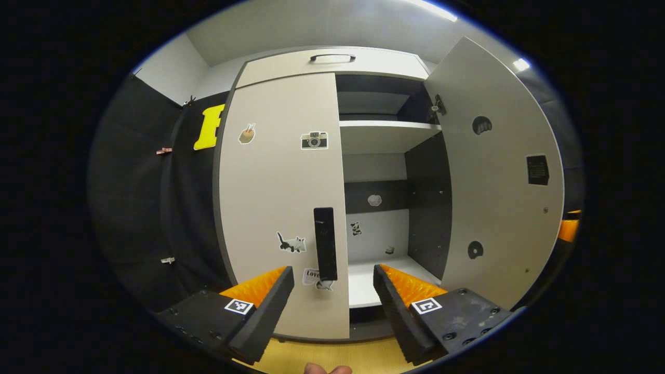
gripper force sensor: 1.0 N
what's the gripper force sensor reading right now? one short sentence the gripper force sensor reads 1.0 N.
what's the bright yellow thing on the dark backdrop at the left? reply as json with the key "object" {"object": "letter-shaped yellow piece"}
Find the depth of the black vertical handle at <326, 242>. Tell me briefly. About 24.4cm.
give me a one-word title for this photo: cabinet
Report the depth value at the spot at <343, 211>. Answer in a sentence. It's about 27.9cm away.
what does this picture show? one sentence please a fisheye view of a pale cabinet with stickers on it and its right door open, with a gripper's black and orange jaws in front.
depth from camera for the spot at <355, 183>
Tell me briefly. Depth: 56.9cm.
